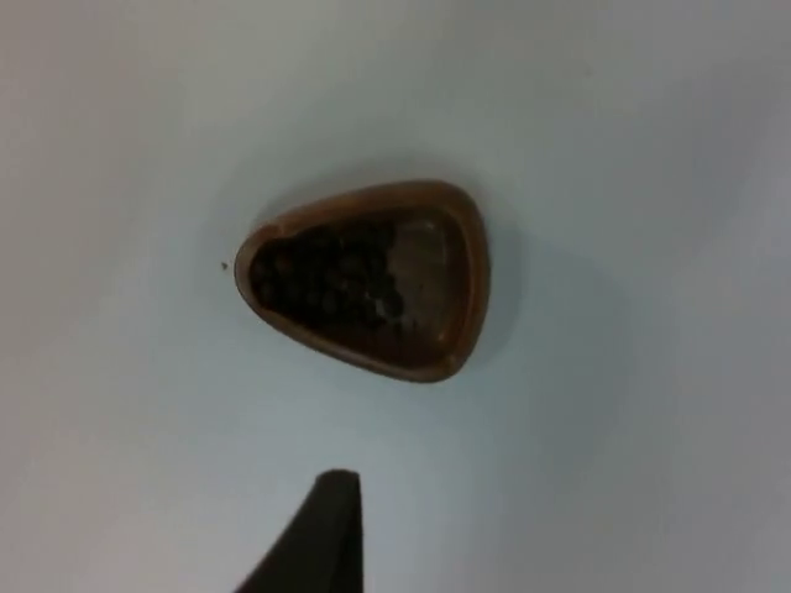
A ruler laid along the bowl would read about 9.4 cm.
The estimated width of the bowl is 6.7 cm.
